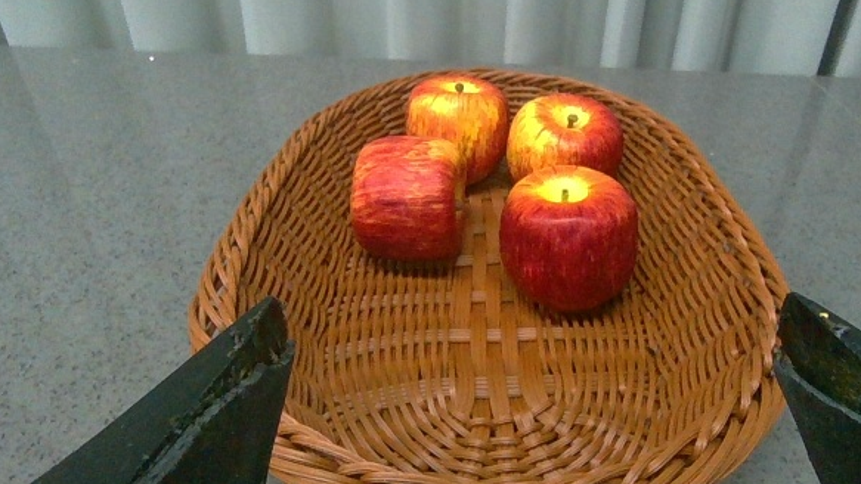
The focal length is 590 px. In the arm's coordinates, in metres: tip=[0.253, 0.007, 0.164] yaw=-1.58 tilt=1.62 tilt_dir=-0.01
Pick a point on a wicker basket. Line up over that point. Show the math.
Wicker basket: at (448, 403)
Where the gripper would land: below the picture
Gap right in the picture ≈ -0.014 m
Gap up in the picture ≈ 0.099 m
Picture right, in the arm's axes = (cos(yaw), sin(yaw)) = (cos(-1.58), sin(-1.58)) = (-0.009, -1.000)
Picture up, in the arm's axes = (-sin(yaw), cos(yaw)) = (1.000, -0.009)
Move = gap right × picture right + gap up × picture up = -0.014 × (-0.009, -1.000) + 0.099 × (1.000, -0.009) = (0.099, 0.013) m
New position = tip + move = (0.253, 0.007) + (0.099, 0.013) = (0.352, 0.020) m
Distance to move = √(0.099² + 0.013²) = 0.100 m
Lined up before moving (within 0.02 m)? 0.100 ≥ 0.02, so no
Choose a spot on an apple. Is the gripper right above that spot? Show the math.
Apple: at (569, 216)
Where the gripper would land: below the picture
Gap right in the picture ≈ 0.038 m
Gap up in the picture ≈ 0.146 m
Picture right, in the arm's axes = (cos(yaw), sin(yaw)) = (cos(-1.58), sin(-1.58)) = (-0.009, -1.000)
Picture up, in the arm's axes = (-sin(yaw), cos(yaw)) = (1.000, -0.009)
Move = gap right × picture right + gap up × picture up = 0.038 × (-0.009, -1.000) + 0.146 × (1.000, -0.009) = (0.146, -0.039) m
New position = tip + move = (0.253, 0.007) + (0.146, -0.039) = (0.399, -0.032) m
Distance to move = √(0.146² + (-0.039)²) = 0.151 m
Lined up (within 0.02 m)? 0.151 ≥ 0.02, so no
